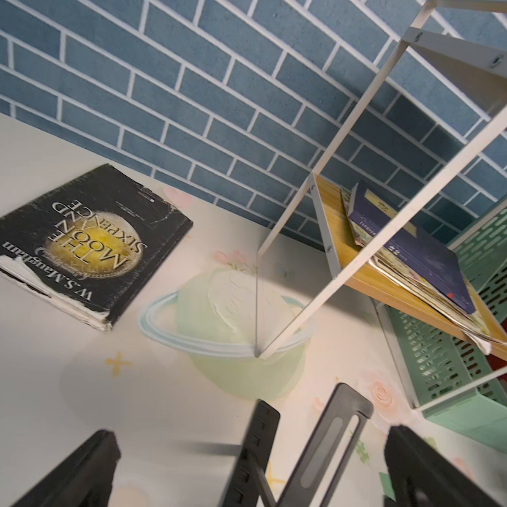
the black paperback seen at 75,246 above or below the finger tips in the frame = Above
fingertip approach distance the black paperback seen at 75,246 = 233 mm
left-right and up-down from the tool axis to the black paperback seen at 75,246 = Left 196 mm and down 31 mm
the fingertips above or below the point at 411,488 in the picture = Above
